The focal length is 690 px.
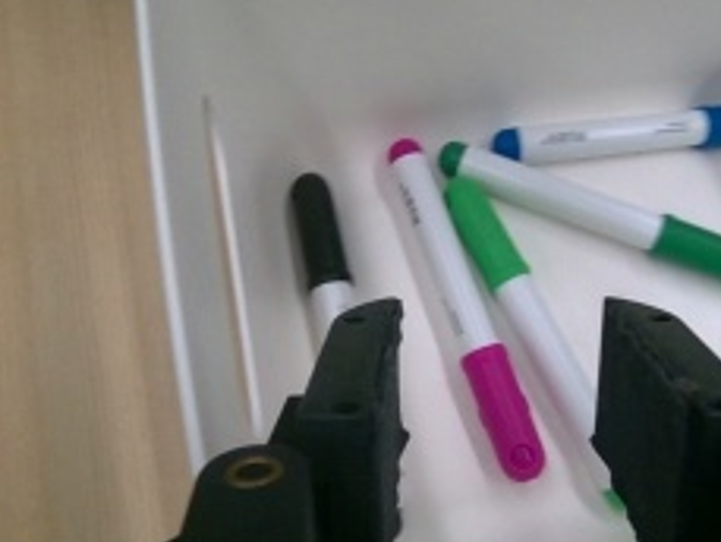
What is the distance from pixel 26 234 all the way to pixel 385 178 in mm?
136

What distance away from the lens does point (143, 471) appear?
240 mm

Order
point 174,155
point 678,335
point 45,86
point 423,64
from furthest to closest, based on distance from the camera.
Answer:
point 45,86, point 423,64, point 174,155, point 678,335

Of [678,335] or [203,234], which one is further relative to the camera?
[203,234]

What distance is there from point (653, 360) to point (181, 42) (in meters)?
0.119

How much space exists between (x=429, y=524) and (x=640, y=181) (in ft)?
0.531

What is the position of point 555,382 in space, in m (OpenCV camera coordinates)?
(0.070, 0.040, 0.238)

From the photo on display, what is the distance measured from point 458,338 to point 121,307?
0.407 feet

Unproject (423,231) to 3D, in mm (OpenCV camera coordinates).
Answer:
(25, -15, 261)

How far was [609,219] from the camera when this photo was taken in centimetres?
25.5

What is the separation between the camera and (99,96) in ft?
0.971

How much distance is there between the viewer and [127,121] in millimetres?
292

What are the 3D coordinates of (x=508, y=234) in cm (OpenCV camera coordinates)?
(5.7, -1.4, 25.9)

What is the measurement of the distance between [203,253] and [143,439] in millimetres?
138

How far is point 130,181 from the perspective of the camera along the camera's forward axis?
0.282m

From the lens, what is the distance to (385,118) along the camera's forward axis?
26.4 cm

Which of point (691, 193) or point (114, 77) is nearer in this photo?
point (691, 193)

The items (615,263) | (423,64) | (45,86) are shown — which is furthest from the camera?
(45,86)

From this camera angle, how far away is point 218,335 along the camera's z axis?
12.9 centimetres

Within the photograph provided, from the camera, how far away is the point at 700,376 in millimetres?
72

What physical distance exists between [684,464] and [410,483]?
0.580 feet

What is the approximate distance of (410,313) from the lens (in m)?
0.257
